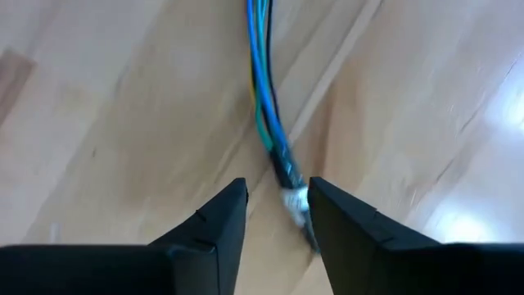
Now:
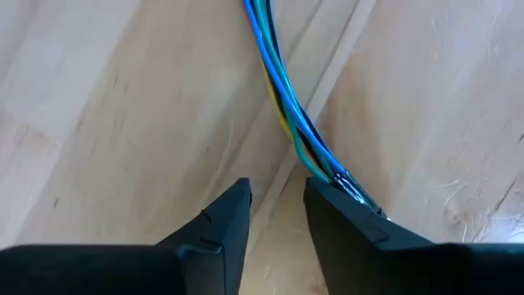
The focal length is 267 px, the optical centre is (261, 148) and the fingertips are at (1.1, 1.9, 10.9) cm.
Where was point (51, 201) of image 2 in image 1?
[89, 152]
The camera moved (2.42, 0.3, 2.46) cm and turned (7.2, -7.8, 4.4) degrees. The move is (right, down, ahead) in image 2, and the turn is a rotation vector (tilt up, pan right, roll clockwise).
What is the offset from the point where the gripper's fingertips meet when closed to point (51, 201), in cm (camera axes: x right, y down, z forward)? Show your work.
In image 1: (89, 152)
Lens distortion: small
Without the rotation = (89, 152) rotated by (-7.2, 7.8, -4.4) degrees = (137, 195)
Parallax in x = 137 − 51 = 86 px
Pixels from centre = 137 − 261 = -124 px
Depth = (focal length × move right − pixels from centre × move ahead) / parallax = (267 × 2.42 − (-124) × 2.46) / 86 = (646.14 − (-305.04)) / 86 = 951.18 / 86 = 11.1 cm
Right of the camera ≈ -8.9 cm
Down from the camera ≈ 2.2 cm
Offset = (right, down, depth) − fingertips = (-8.9, 2.2, 11.1) − (1.1, 1.9, 10.9) = (-10.0, 0.3, 0.2) cm
Between the fingers? no
